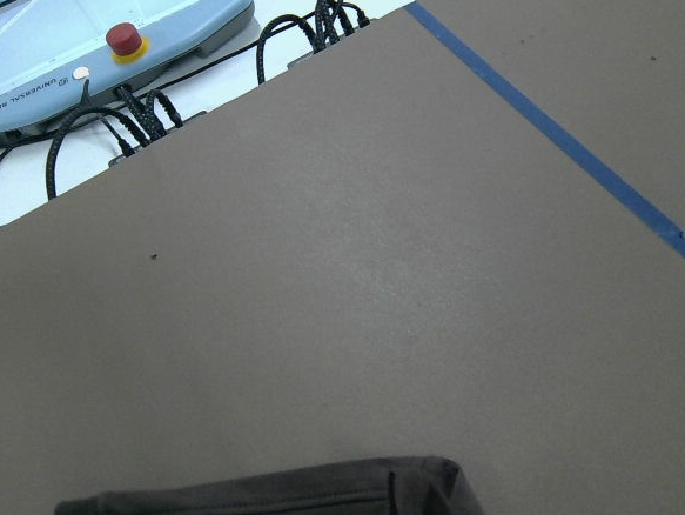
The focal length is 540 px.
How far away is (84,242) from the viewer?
306mm

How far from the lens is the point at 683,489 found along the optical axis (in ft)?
0.64

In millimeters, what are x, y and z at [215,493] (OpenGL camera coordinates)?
(-52, -96, -222)

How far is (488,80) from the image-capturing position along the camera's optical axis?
0.32 metres

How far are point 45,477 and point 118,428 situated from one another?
1.43 inches

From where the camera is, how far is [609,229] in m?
0.25

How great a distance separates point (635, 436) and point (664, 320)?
53 mm

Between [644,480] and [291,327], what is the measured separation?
0.512ft

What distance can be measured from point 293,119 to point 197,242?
3.77 inches

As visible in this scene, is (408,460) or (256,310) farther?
(256,310)

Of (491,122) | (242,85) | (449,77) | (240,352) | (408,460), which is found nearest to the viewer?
(408,460)

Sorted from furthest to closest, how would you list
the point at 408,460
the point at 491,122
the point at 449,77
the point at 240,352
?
the point at 449,77, the point at 491,122, the point at 240,352, the point at 408,460

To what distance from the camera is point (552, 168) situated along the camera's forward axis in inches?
10.88

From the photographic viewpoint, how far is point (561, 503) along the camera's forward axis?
200 mm

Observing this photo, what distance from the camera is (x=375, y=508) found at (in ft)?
0.68

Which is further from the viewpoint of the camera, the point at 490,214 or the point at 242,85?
the point at 242,85

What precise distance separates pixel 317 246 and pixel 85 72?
361 mm

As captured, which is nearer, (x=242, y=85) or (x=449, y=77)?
(x=449, y=77)

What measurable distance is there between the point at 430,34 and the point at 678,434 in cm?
26.2

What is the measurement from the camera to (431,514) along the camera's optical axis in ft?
0.67

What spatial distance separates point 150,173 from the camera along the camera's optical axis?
325 mm

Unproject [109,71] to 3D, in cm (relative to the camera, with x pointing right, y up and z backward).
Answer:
(-21.2, 17.0, -50.1)

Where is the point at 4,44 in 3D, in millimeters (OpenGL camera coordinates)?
(-345, 218, -560)
